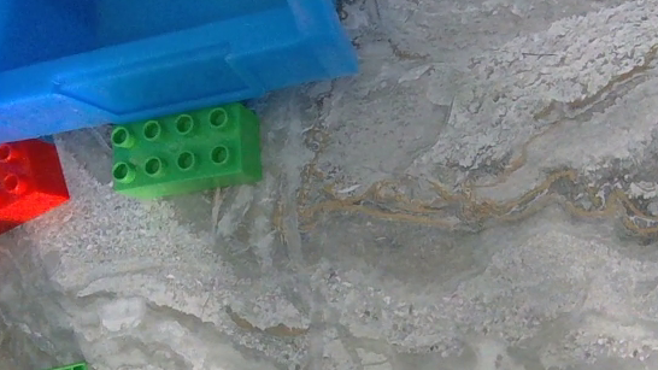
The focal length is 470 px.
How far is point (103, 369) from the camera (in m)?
0.222
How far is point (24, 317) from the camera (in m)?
0.234
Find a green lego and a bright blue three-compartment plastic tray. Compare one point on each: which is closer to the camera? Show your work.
Green lego: at (201, 150), depth: about 20.2 cm
Bright blue three-compartment plastic tray: at (118, 29), depth: about 23.7 cm
Depths: 20.2 < 23.7
Closer to the camera: green lego
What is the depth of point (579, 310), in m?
0.182
